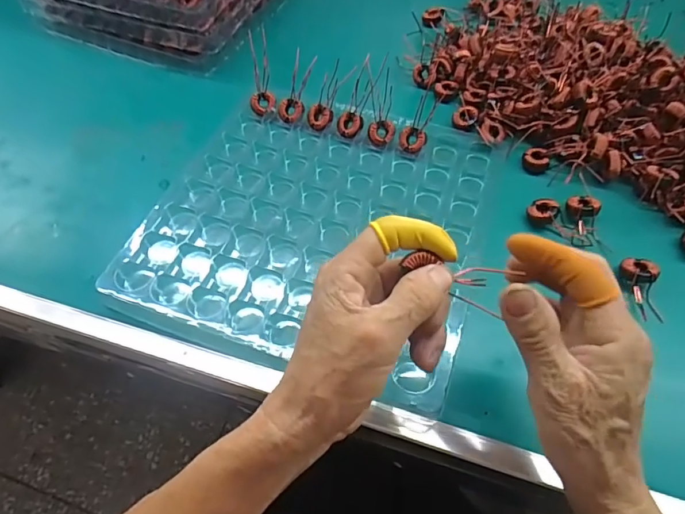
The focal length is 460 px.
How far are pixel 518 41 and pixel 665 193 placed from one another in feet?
0.779

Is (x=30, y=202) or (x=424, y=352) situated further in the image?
(x=30, y=202)

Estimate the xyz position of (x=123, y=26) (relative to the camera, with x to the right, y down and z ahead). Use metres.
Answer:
(-0.270, -0.284, 0.569)

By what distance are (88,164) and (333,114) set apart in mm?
259

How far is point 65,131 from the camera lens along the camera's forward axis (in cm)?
51.5

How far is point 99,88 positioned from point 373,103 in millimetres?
342

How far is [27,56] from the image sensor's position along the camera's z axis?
1.996 ft

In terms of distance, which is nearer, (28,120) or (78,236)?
(78,236)

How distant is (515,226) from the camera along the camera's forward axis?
0.424 metres

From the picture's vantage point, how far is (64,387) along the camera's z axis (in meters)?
1.095

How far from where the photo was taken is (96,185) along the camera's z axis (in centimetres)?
45.8

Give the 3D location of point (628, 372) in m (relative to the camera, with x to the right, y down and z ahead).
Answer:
(0.140, 0.057, 0.227)

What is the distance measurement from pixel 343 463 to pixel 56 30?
25.82 inches

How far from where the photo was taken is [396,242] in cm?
25.1

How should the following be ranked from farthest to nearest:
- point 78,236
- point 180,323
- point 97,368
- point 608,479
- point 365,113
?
1. point 97,368
2. point 365,113
3. point 78,236
4. point 180,323
5. point 608,479

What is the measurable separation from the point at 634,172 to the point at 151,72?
54.7 centimetres

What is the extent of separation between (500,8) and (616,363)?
0.513 metres

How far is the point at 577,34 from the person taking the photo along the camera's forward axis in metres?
0.506

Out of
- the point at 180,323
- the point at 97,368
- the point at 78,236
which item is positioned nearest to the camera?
the point at 180,323

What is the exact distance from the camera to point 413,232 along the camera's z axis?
25.1 centimetres

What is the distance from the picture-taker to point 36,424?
101.4cm

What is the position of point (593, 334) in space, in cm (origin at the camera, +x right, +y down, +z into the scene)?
(13.0, 4.0, 23.8)

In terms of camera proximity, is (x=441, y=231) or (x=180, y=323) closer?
(x=441, y=231)
